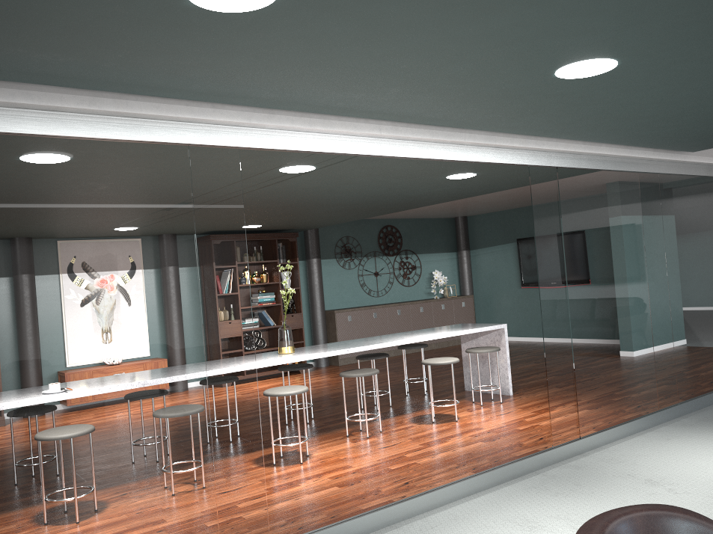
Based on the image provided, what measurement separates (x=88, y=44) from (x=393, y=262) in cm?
915

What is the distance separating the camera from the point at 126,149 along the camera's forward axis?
8.80ft

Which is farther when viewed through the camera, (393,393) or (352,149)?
(393,393)

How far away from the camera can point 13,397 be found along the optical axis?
2384 mm

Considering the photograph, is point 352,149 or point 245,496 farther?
point 352,149

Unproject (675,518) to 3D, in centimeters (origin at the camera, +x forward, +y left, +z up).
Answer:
(126, -61, -48)

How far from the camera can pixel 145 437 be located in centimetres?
265

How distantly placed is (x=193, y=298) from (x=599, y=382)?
2952 mm

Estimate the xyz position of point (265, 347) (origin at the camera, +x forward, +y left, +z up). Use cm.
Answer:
(932, 127, -113)

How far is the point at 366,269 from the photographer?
422 inches

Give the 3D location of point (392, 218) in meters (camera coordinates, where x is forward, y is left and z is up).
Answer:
(11.01, -0.60, 0.81)

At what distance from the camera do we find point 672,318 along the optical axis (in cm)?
510

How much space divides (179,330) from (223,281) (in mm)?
292

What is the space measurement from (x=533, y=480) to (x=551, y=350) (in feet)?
2.72

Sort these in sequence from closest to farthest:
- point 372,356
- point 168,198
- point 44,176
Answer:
point 44,176 → point 168,198 → point 372,356

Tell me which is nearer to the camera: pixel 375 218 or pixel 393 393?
pixel 393 393

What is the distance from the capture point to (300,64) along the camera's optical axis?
94.2 inches

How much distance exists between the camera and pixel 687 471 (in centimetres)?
376

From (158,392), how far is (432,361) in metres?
3.21

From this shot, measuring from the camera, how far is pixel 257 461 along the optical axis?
9.67 feet

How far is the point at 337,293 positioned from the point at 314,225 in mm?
1662

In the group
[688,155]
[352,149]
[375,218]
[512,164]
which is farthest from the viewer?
[375,218]

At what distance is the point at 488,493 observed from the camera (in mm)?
3671
